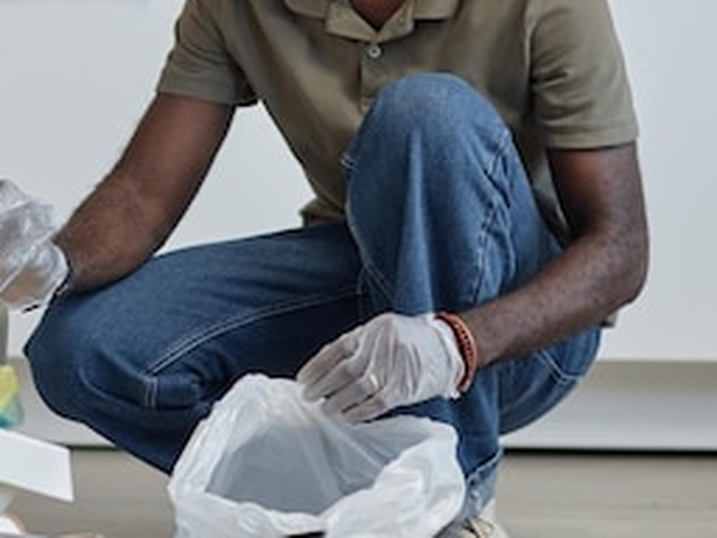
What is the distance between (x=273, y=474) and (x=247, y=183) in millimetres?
1191

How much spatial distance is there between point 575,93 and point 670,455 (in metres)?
1.25

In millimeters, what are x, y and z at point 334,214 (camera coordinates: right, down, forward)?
(-25, -58, 2931)

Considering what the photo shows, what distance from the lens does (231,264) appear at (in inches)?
113

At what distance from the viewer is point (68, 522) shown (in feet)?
10.4

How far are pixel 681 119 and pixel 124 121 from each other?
2.48 feet

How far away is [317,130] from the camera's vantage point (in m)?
2.84

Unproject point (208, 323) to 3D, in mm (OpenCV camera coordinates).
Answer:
(-153, 56, 2814)

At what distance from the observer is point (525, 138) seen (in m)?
2.82

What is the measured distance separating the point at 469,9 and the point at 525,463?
3.70 feet

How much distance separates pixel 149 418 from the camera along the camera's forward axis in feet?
9.20

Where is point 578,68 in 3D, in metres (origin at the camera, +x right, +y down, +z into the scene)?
(0.21, -0.19, 2.68)

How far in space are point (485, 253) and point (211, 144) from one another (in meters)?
0.40

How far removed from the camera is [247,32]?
2.87 m

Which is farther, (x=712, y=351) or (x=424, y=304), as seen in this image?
(x=712, y=351)

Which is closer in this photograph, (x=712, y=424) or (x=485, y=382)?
(x=485, y=382)

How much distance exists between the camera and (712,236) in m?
3.74

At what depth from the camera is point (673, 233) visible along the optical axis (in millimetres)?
3734

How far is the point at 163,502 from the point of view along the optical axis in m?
3.33

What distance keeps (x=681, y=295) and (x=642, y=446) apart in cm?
23

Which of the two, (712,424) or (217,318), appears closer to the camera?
(217,318)
